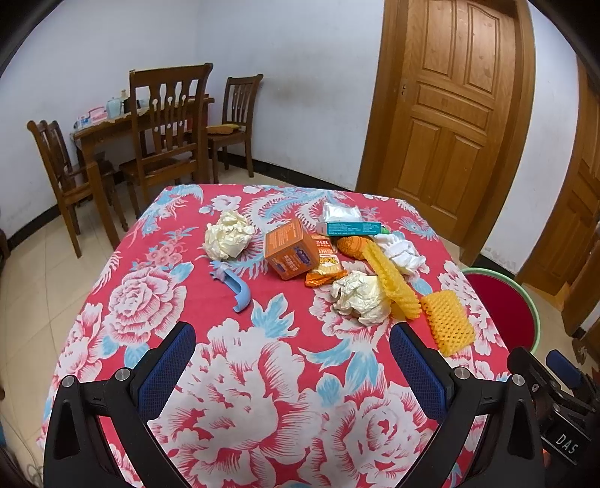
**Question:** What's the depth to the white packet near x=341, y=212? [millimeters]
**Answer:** Around 375 millimeters

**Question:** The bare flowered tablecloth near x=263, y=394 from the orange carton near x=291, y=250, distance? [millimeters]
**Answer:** Around 150 millimeters

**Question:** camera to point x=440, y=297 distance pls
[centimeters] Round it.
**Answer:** Around 25 centimeters

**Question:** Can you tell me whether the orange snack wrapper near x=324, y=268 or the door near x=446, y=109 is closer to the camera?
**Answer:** The orange snack wrapper

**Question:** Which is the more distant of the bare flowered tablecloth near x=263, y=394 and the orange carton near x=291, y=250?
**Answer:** The orange carton

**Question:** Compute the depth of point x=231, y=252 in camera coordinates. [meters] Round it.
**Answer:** Around 0.29 meters

